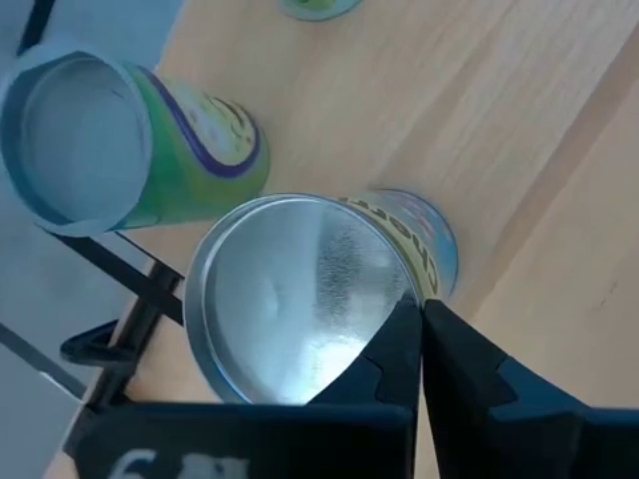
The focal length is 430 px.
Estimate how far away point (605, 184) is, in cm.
32.1
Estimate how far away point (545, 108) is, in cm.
18.7
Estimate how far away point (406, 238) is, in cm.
11.9
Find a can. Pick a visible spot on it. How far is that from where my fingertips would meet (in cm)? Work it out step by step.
Where the fingertips would meet: pixel (416, 319), depth ≈ 11.0 cm
Can: pixel (125, 151), depth ≈ 14.4 cm
Ahead = object depth − fingertip depth = 14.4 − 11.0 = 3.4 cm
Right of the fingertips ≈ -9.4 cm
Down from the fingertips ≈ -5.0 cm
Straight-line distance = √(ahead² + right² + down²) = √(3.4² + (-9.4)² + (-5.0)²) = 11.2 cm
